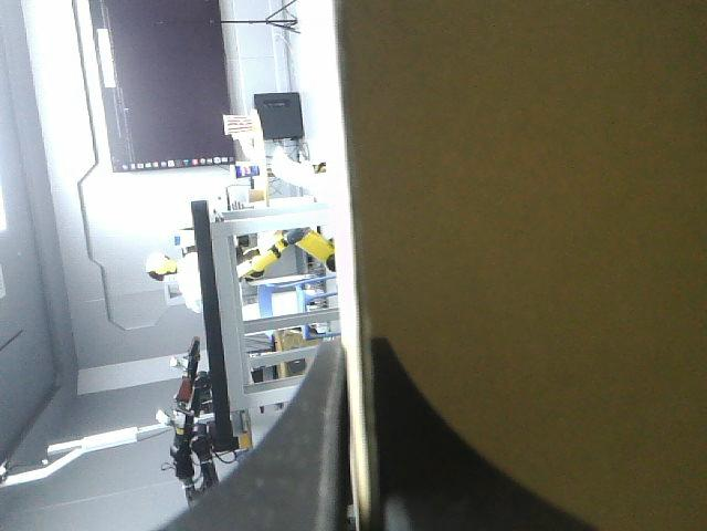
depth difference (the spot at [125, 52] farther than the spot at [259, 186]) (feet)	3.6
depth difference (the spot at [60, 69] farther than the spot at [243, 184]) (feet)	2.5
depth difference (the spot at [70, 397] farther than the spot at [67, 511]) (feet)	4.4
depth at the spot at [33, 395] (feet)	15.8
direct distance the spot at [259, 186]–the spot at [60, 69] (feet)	8.1
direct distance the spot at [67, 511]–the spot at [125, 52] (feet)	13.1
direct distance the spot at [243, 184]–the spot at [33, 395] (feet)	8.7
